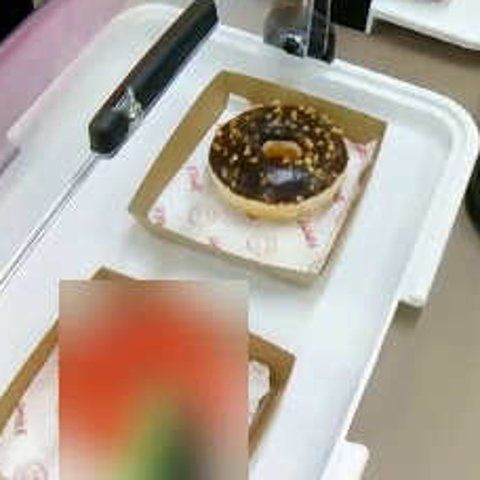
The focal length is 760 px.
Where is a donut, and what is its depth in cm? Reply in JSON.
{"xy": [278, 154], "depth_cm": 51.3}
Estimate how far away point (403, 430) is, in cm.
42.8
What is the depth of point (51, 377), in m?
0.399
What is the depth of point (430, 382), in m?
0.450
